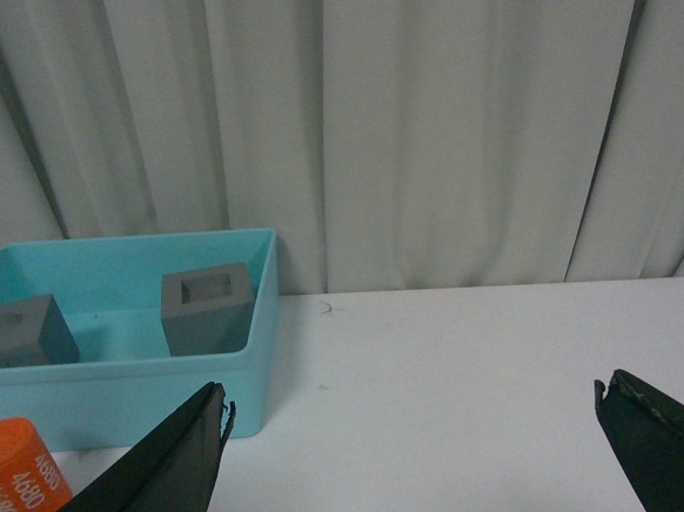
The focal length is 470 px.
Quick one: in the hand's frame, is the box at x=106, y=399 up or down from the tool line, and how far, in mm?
Down by 198mm.
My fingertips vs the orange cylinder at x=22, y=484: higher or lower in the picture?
Higher.
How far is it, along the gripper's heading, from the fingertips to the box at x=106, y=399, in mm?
198mm.
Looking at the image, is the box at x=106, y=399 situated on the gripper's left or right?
Left.
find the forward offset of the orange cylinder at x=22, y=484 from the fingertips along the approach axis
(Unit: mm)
128mm.
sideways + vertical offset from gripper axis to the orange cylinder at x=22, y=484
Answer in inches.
Left by 9.3in and down by 8.2in.
